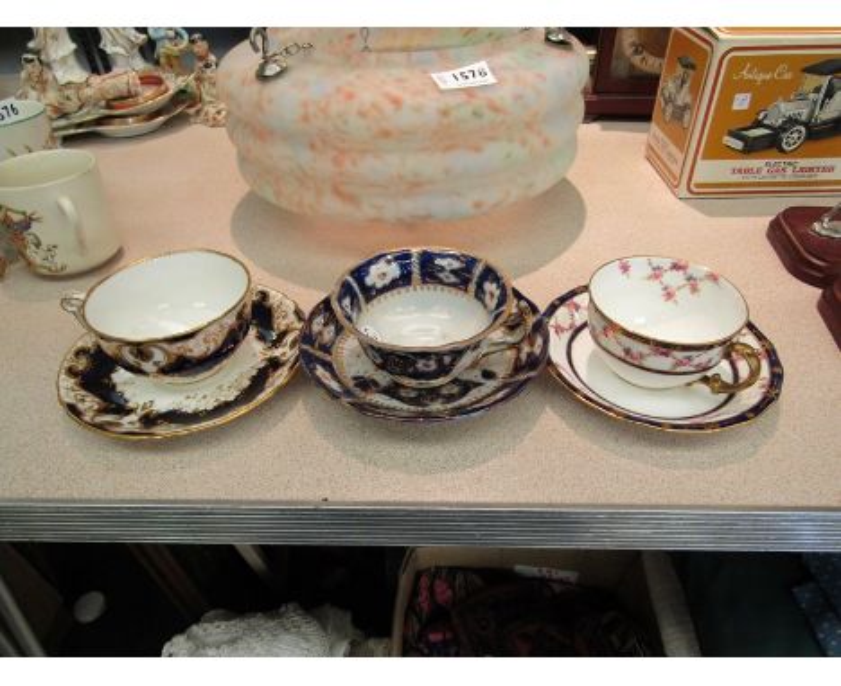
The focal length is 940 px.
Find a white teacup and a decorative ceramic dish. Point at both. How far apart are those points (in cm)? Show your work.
White teacup: pixel (169, 313), depth ≈ 57.8 cm
Decorative ceramic dish: pixel (407, 401), depth ≈ 51.1 cm
Gap across the image ≈ 15.5 cm
Depth gap = 57.8 − 51.1 = 6.7 cm
Distance = √(gap across the image² + depth gap²) = √(15.5² + 6.7²) = 16.9 cm
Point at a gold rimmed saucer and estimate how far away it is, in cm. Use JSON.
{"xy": [191, 401], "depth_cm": 52.6}
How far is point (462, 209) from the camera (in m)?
0.610
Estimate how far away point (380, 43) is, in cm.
58.7
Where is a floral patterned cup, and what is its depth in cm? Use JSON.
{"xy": [428, 313], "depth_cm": 56.2}
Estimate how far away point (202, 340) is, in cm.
50.9
